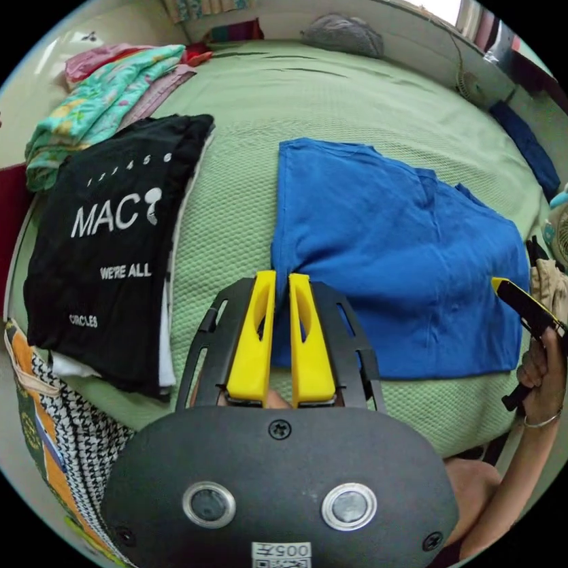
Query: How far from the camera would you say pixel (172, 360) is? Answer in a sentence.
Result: I'd say 21.2 cm.
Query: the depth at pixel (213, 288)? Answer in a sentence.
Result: It's 21.8 cm away.
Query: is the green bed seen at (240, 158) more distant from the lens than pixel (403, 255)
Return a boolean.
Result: true
